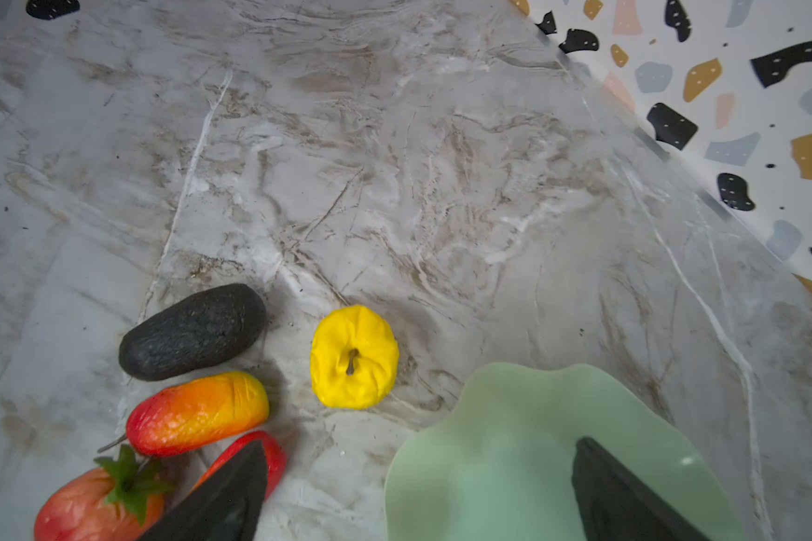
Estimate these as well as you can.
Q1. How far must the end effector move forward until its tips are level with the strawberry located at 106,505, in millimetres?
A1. 44 mm.

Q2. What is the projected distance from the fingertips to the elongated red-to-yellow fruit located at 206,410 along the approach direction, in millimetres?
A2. 84 mm.

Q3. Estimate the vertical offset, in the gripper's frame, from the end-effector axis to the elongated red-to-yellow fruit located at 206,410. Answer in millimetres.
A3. Down by 77 mm.

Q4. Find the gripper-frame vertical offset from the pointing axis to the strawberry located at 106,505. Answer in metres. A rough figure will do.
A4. Down by 0.10 m.

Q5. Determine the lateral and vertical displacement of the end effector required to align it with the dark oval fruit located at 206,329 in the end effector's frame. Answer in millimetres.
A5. Left by 143 mm, then down by 38 mm.

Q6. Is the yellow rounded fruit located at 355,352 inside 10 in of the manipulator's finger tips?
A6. Yes.

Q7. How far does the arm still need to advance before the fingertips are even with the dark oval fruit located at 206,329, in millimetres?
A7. 114 mm.

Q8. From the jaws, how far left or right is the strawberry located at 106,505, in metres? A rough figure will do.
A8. Left by 0.18 m.

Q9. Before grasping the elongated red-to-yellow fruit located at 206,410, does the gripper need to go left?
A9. Yes.

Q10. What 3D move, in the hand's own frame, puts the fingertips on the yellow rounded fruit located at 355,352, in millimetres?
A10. Left by 41 mm, then down by 44 mm, then forward by 98 mm.

